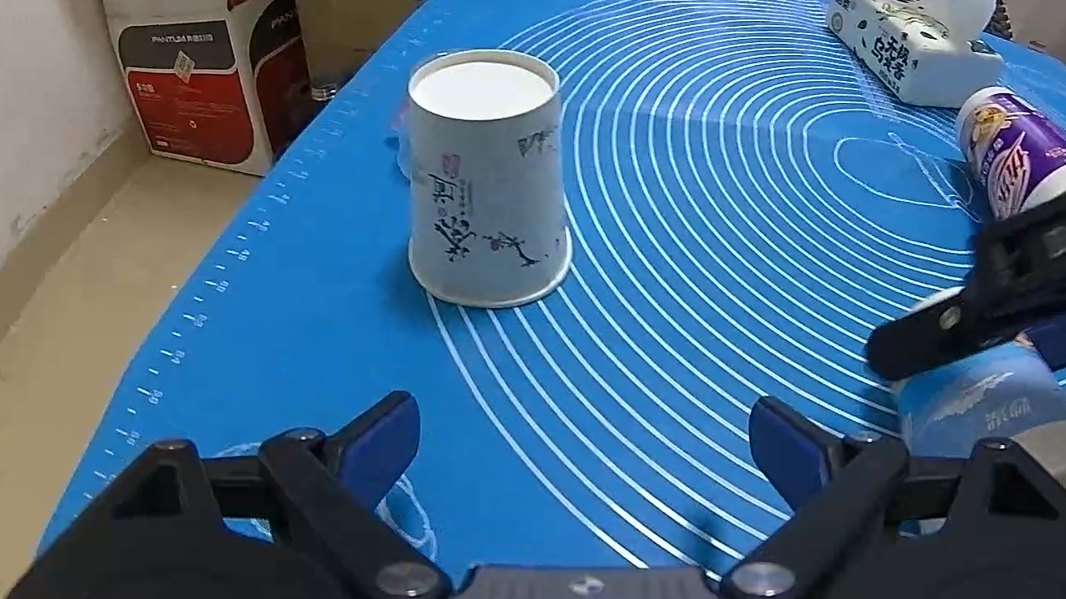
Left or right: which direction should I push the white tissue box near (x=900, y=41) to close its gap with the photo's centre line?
left

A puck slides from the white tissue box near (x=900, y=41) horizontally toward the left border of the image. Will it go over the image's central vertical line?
yes

